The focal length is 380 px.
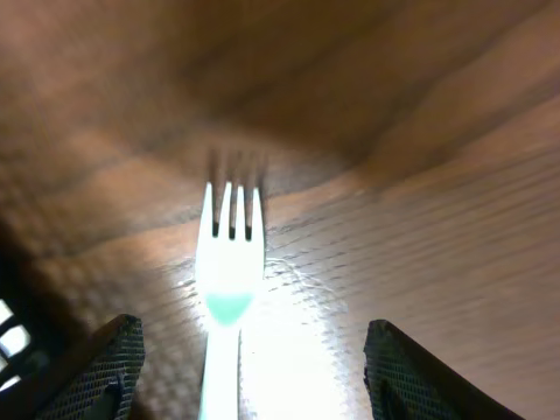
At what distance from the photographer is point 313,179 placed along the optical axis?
0.14 m

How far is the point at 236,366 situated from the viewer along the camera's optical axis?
158mm

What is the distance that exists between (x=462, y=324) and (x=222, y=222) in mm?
104

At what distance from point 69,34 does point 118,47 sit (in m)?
0.02

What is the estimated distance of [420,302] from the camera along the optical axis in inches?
6.01

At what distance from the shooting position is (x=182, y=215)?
14.2 centimetres

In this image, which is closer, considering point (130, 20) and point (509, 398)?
point (130, 20)

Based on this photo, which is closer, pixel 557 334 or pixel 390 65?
pixel 390 65

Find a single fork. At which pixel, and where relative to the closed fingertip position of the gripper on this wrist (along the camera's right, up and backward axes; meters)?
[230, 263], offset (-0.012, 0.014, -0.050)

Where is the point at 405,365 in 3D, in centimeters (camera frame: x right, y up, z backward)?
(2.4, -3.1, -7.6)

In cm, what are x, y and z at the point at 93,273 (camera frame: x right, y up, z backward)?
(-7.6, -2.6, -14.8)

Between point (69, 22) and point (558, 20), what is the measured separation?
0.526 ft

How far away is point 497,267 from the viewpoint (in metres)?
0.15

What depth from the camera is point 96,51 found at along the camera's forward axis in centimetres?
12.6

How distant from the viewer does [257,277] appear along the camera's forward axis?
147mm

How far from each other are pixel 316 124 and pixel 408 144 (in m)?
0.03

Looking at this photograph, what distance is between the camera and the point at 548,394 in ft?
0.54
